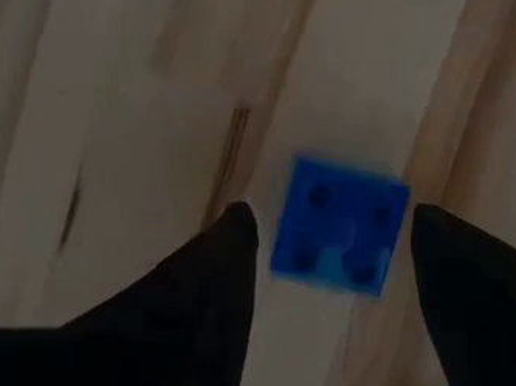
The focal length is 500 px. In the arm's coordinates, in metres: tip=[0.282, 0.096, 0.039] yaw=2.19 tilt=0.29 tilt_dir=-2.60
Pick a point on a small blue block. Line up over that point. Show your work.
Small blue block: pixel (337, 225)
Spot straight below the gripper: (333, 214)
Offset right in the picture ≈ 0.001 m
Offset up in the picture ≈ -0.003 m
Picture right, in the arm's axes = (cos(yaw), sin(yaw)) = (cos(2.19), sin(2.19)) = (-0.580, 0.814)
Picture up, in the arm's axes = (-sin(yaw), cos(yaw)) = (-0.814, -0.580)
Move = offset right × picture right + offset up × picture up = 0.001 × (-0.580, 0.814) + (-0.003) × (-0.814, -0.580) = (0.002, 0.003) m
Goal = tip + move = (0.282, 0.096) + (0.002, 0.003) = (0.284, 0.099) m
Length of the move = √(0.002² + 0.003²) = 0.004 m
Lined up before the move (within 0.02 m)? 0.004 < 0.02, so yes
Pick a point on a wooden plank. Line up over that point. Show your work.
Wooden plank: pixel (361, 62)
Spot straight below the gripper: (333, 214)
Offset right in the picture ≈ 0.010 m
Offset up in the picture ≈ 0.040 m
Picture right, in the arm's axes = (cos(yaw), sin(yaw)) = (cos(2.19), sin(2.19)) = (-0.580, 0.814)
Picture up, in the arm's axes = (-sin(yaw), cos(yaw)) = (-0.814, -0.580)
Move = offset right × picture right + offset up × picture up = 0.010 × (-0.580, 0.814) + 0.040 × (-0.814, -0.580) = (-0.038, -0.015) m
Goal = tip + move = (0.282, 0.096) + (-0.038, -0.015) = (0.244, 0.081) m
Length of the move = √((-0.038)² + (-0.015)²) = 0.041 m
Lined up before the move (within 0.02 m)? 0.041 ≥ 0.02, so no
